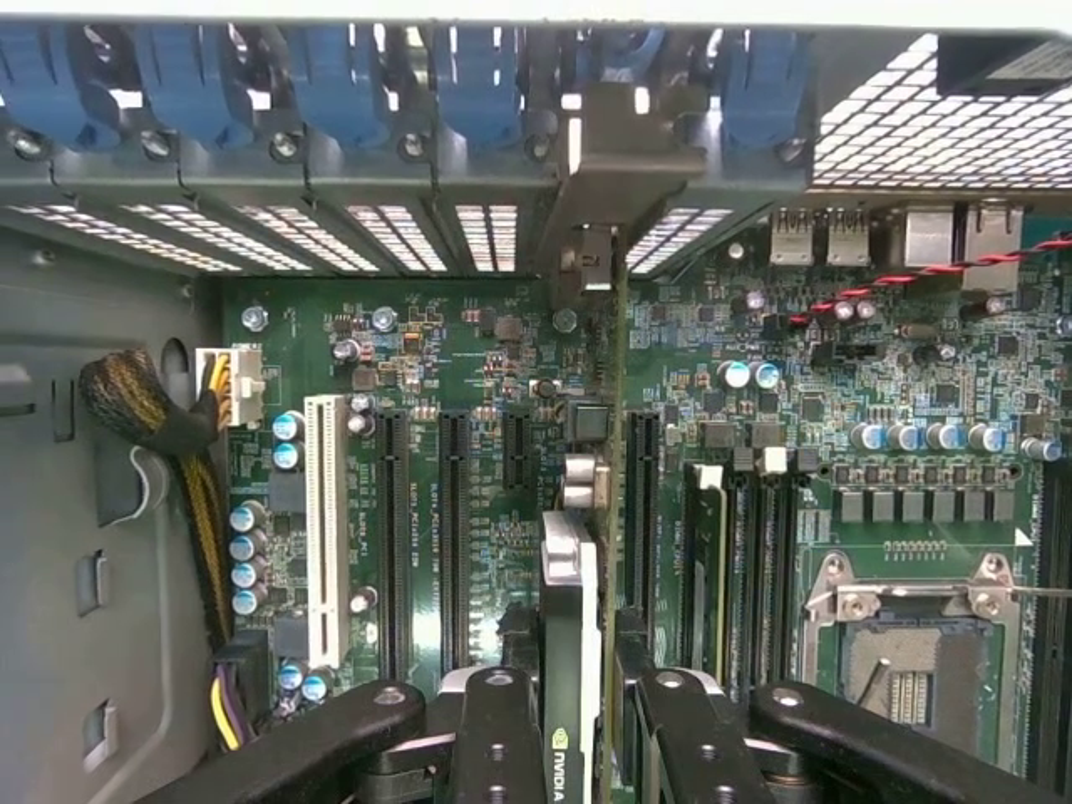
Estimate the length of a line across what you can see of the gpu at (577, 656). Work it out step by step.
Physical span ≈ 1.2 cm
Edge pixels: (541, 658), (599, 656)
Span in pixels = √((599 − 541)² + (658 − 656)²) = 58 px
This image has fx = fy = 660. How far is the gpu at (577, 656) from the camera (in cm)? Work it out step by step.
Depth = focal length × physical span ÷ span in pixels = 660 × 1.2 ÷ 58 = 13.7 cm
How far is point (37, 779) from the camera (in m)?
0.142
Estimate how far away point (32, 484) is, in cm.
13.9
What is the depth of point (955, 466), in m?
0.223
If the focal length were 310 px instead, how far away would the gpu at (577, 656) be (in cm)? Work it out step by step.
Depth = focal length × physical span ÷ span in pixels = 310 × 1.2 ÷ 58 = 6.4 cm
